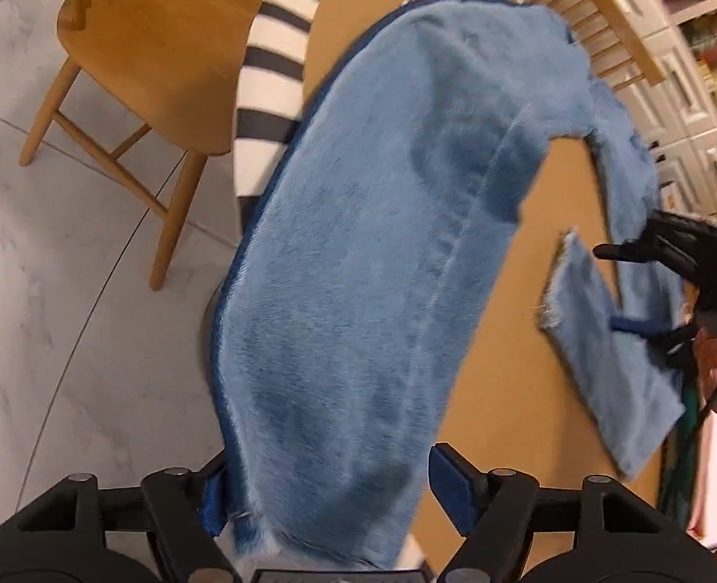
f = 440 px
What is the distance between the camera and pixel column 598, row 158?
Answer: 345 millimeters
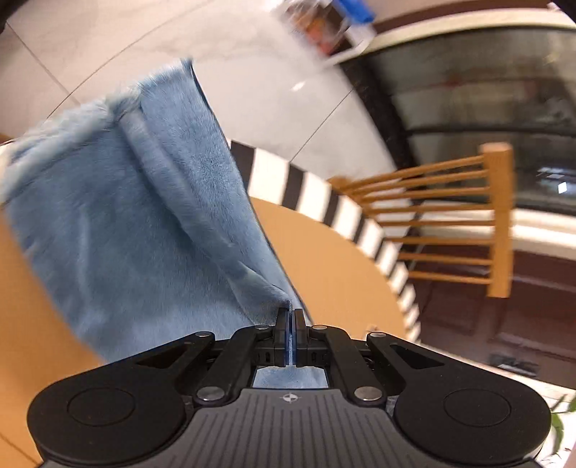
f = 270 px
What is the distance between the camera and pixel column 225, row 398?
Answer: 60 millimeters
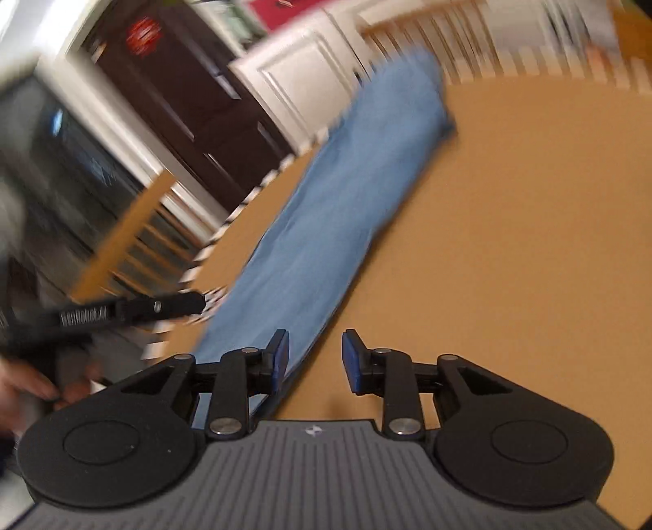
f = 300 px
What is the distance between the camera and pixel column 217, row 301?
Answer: 352 millimeters
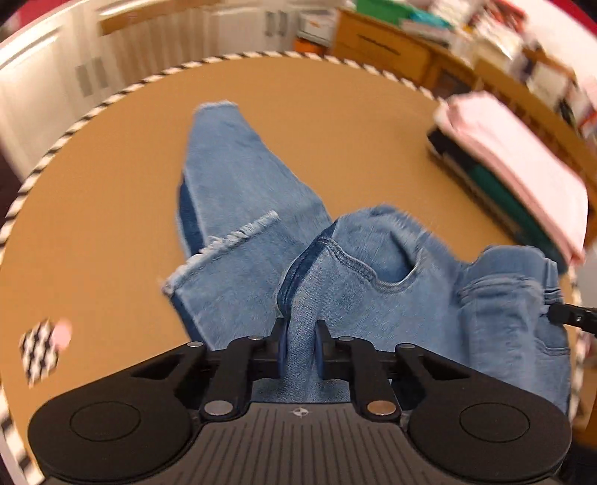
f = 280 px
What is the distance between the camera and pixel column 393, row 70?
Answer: 847 millimeters
